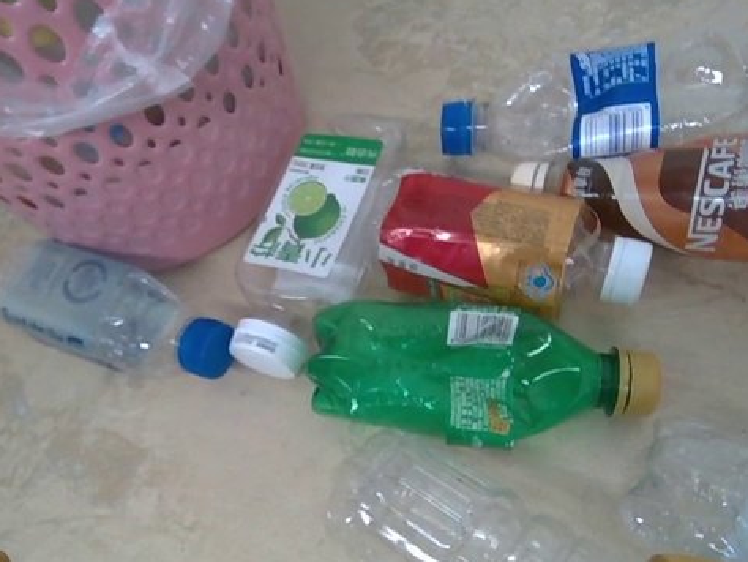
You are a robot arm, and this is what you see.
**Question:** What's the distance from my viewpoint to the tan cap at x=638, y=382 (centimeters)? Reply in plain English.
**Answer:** In this image, the depth of the tan cap at x=638, y=382 is roughly 27.1 centimeters.

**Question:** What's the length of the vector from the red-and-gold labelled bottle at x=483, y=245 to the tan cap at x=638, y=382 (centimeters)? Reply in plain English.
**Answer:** A straight line from the red-and-gold labelled bottle at x=483, y=245 to the tan cap at x=638, y=382 would be 9.2 centimeters long.

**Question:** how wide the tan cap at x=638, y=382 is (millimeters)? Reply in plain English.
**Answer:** The width across the tan cap at x=638, y=382 works out to 18 millimeters.

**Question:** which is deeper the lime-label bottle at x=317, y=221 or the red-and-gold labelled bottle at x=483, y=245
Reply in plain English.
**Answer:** Out of the lime-label bottle at x=317, y=221 and the red-and-gold labelled bottle at x=483, y=245, the one further from the camera is the lime-label bottle.

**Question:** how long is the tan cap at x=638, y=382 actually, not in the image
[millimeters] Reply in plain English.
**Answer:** A ruler laid along the tan cap at x=638, y=382 would read about 27 millimeters.

